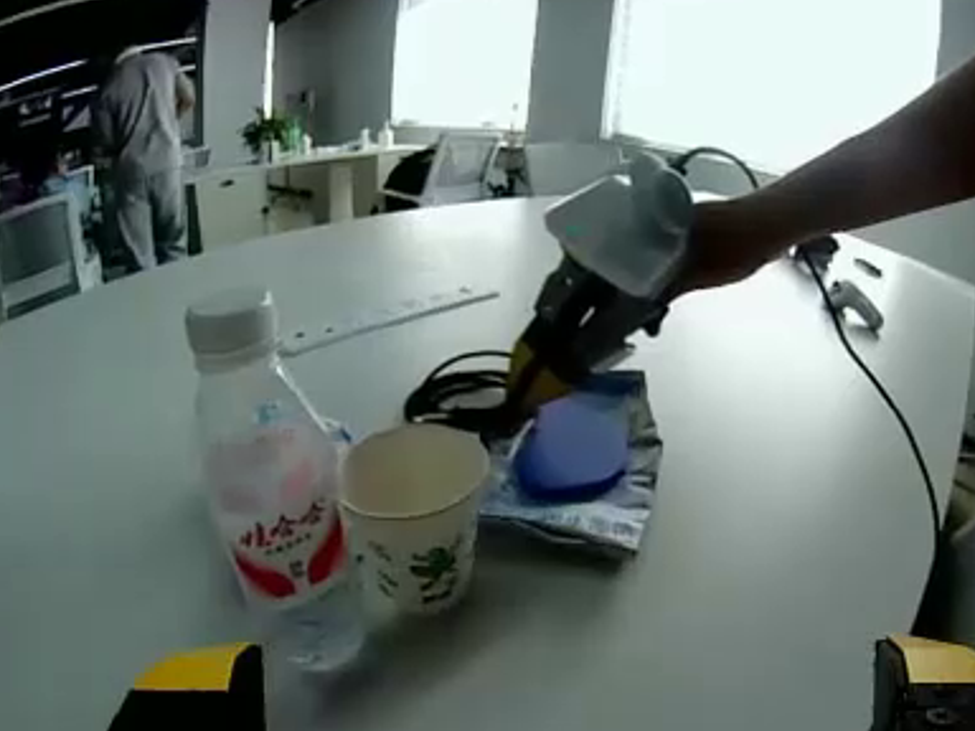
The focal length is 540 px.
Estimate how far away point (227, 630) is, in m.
0.232
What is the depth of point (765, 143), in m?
2.223
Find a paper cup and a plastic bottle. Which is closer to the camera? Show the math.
Paper cup: at (412, 483), depth ≈ 26.6 cm
Plastic bottle: at (265, 445), depth ≈ 16.3 cm
Compare the depths: 16.3 < 26.6
Closer to the camera: plastic bottle
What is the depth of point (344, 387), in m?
0.451
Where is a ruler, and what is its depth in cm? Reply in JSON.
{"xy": [305, 338], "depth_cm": 53.2}
